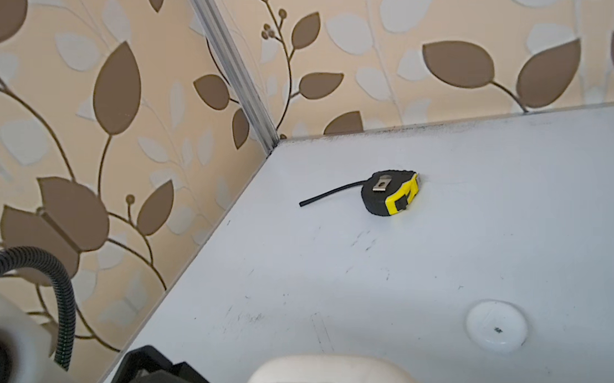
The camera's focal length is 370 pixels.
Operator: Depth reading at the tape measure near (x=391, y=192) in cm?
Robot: 54.3 centimetres
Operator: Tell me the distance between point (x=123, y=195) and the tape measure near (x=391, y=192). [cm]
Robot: 44.5 centimetres
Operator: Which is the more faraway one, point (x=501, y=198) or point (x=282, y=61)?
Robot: Point (x=282, y=61)
